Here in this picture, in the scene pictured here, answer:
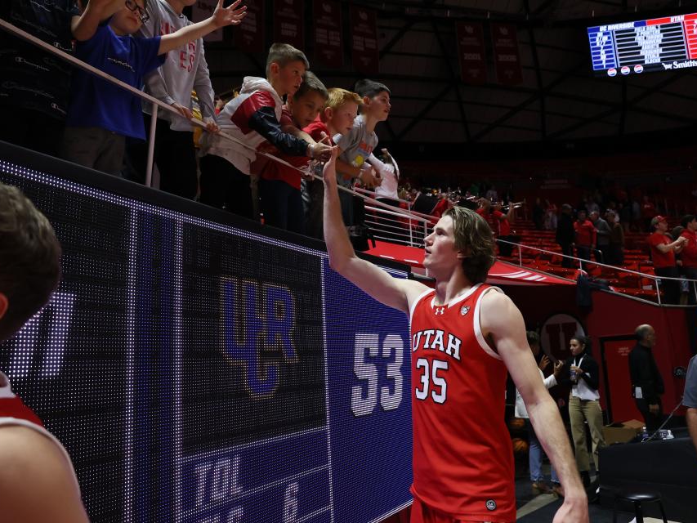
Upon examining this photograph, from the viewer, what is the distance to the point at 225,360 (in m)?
2.91

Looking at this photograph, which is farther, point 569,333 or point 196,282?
point 569,333

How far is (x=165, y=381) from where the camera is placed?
2535 mm

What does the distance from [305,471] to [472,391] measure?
53.3 inches

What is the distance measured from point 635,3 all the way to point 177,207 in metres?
23.3

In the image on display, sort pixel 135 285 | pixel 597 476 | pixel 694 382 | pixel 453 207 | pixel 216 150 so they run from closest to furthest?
pixel 135 285 < pixel 453 207 < pixel 216 150 < pixel 694 382 < pixel 597 476

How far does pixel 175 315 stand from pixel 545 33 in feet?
73.7

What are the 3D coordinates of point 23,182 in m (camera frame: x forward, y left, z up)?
(2.04, 1.10, 0.27)

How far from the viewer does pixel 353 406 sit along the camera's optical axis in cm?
406

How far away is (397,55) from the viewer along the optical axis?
2183 centimetres

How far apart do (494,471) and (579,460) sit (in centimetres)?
630

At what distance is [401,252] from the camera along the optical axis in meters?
9.65

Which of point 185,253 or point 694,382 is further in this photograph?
point 694,382

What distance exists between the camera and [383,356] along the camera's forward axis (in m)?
4.63

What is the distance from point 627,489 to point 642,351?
2.71 m

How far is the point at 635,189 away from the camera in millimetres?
24896

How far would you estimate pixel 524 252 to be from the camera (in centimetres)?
1625

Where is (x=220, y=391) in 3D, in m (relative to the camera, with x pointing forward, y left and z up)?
(2.85, 0.60, -0.61)

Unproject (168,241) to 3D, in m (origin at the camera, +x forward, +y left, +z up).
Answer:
(2.68, 0.80, 0.09)

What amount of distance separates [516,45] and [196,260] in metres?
18.5

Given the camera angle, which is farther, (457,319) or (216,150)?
(216,150)

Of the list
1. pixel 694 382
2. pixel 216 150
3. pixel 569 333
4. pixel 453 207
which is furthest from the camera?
pixel 569 333

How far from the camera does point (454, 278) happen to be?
2.82 meters
